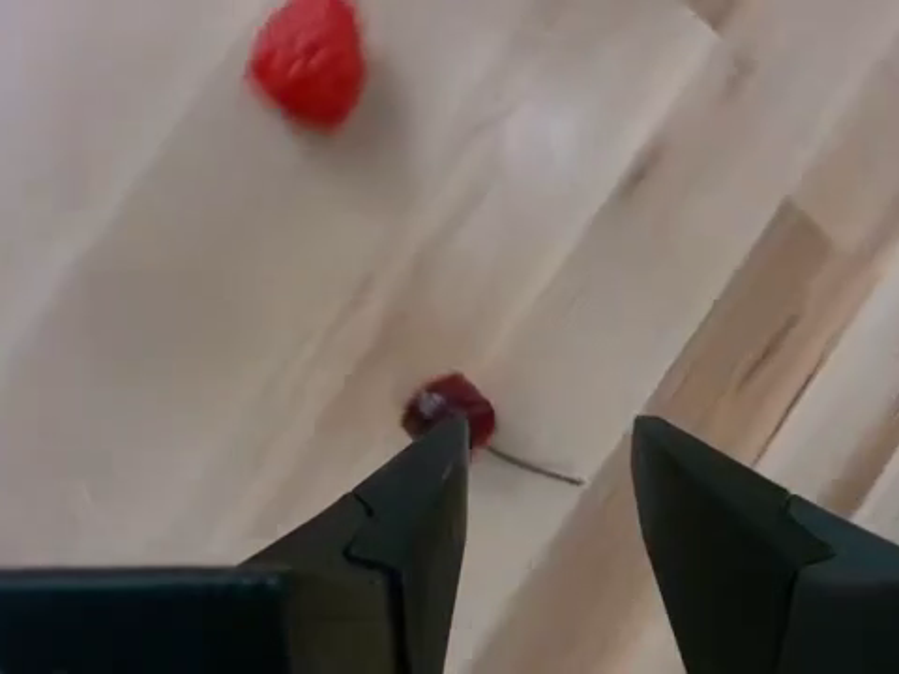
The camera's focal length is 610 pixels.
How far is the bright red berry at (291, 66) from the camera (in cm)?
12.1
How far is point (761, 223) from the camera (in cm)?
17.0
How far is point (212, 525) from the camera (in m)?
0.142
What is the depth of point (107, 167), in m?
0.125
